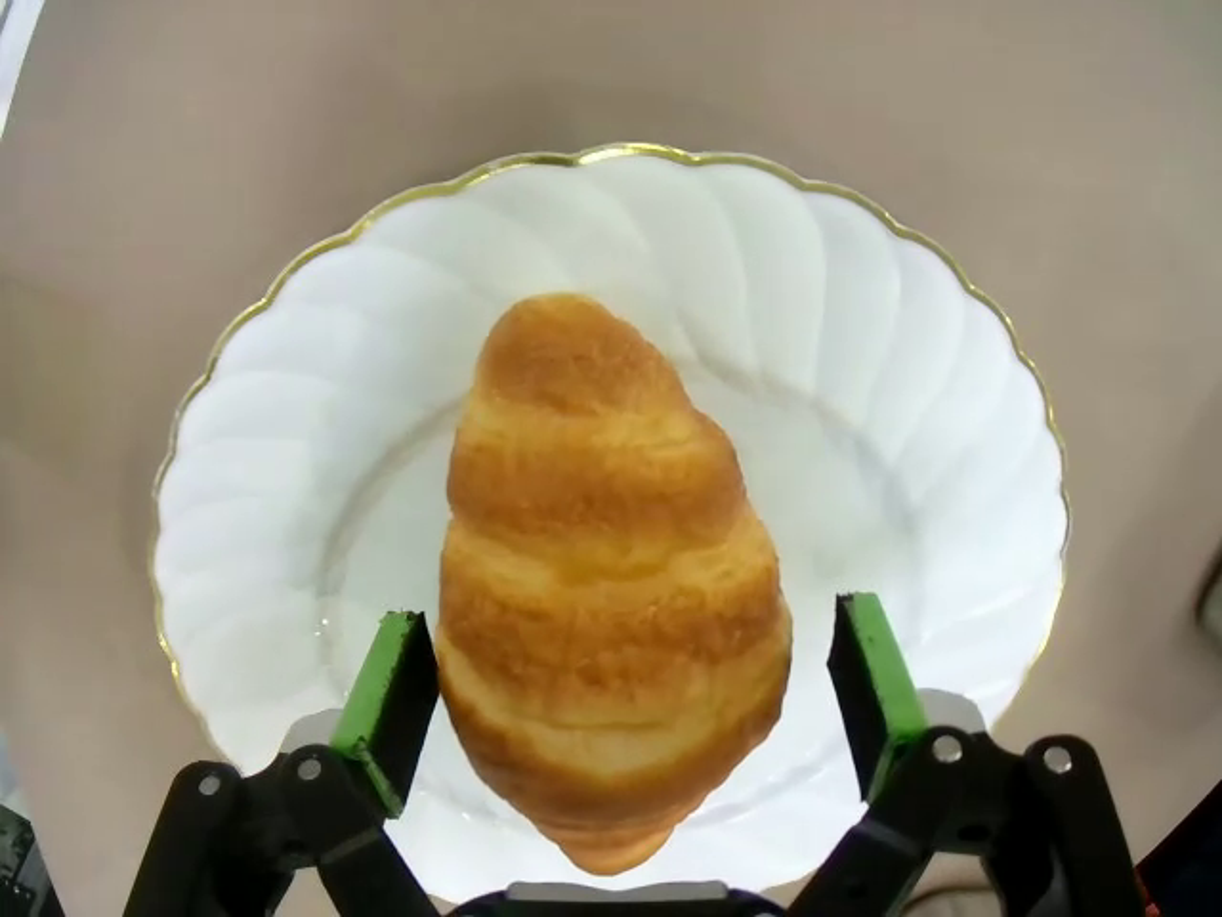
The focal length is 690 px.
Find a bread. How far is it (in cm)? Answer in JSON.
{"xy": [613, 635], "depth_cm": 10.3}
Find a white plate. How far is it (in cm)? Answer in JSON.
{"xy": [871, 386], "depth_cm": 12.8}
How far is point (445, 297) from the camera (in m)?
0.11
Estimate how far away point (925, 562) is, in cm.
14.9
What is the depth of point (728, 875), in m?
0.19
